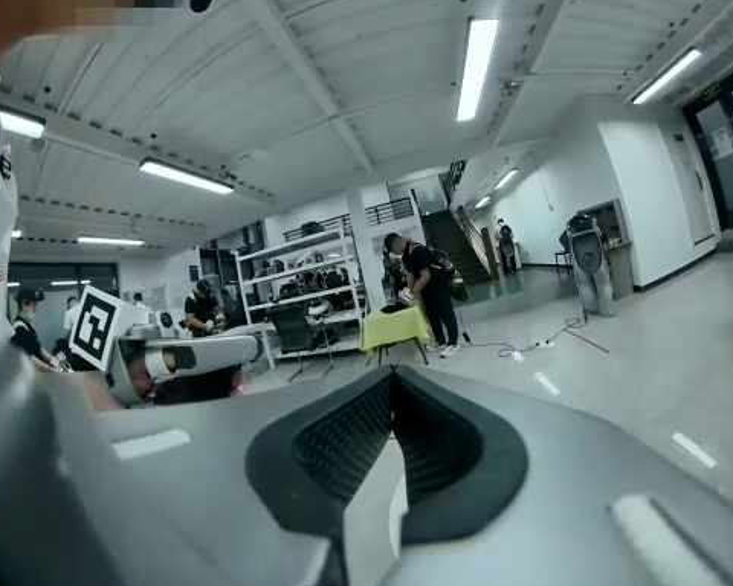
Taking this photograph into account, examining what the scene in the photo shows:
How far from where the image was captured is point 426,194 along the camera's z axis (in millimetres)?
5534

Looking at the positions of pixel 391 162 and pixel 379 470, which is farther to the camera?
pixel 391 162

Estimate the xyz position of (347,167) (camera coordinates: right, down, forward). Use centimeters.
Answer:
(-35.2, -201.4, 340.2)

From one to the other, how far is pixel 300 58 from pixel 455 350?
3.145m

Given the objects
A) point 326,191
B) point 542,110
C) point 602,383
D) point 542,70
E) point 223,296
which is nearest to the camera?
point 602,383

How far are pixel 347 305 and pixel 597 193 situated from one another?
444.5cm

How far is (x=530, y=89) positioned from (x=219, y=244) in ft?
26.324

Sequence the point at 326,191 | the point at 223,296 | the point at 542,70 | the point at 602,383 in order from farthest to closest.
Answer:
the point at 223,296
the point at 326,191
the point at 542,70
the point at 602,383

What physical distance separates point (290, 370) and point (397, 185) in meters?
4.953

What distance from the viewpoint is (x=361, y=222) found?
12.064 ft

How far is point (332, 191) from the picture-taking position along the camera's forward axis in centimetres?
380.5

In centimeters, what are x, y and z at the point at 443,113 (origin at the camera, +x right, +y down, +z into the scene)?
(92.5, -225.4, 227.4)

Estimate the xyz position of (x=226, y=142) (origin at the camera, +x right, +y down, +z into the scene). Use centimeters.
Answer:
(-166.4, -163.9, 214.9)

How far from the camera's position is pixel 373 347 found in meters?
2.529

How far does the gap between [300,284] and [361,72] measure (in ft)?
10.046

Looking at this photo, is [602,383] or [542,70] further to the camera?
[542,70]

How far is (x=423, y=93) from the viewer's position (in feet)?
6.147

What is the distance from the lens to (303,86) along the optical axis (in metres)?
1.603

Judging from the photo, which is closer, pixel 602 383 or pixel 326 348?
pixel 602 383

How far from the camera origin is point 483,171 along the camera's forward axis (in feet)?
13.449

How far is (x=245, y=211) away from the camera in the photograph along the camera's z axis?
4201 mm

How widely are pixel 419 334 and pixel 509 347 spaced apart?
1012 millimetres

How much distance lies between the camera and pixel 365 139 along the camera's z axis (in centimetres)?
271.4
